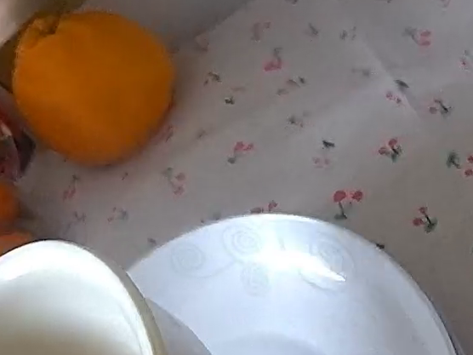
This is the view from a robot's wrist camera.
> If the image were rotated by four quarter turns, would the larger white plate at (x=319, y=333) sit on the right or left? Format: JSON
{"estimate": "right"}
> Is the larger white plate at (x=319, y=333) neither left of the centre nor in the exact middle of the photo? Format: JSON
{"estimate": "yes"}
